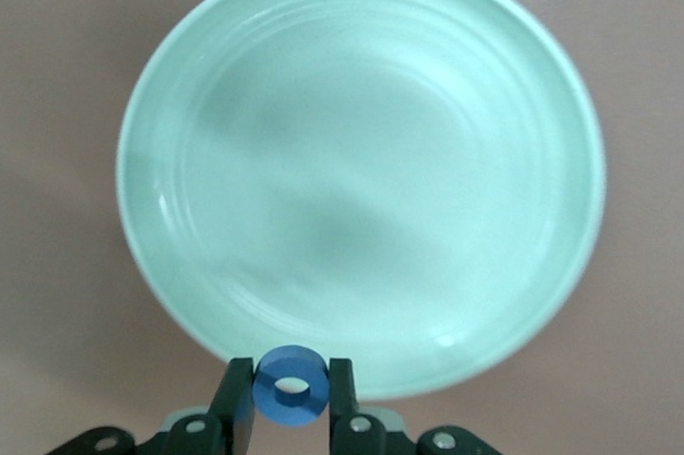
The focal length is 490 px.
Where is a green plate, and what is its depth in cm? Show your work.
Location: (355, 145)
Edges: (128, 105), (597, 234)
Span in the image = √((597 − 128)² + (234 − 105)²) = 486 px
True span ≈ 19.4 cm
Distance from the camera = focal length × true span / span in the image = 490 × 19.4 / 486 = 19.6 cm
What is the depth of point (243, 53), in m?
0.197
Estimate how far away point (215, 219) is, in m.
0.230
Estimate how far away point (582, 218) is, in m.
0.199
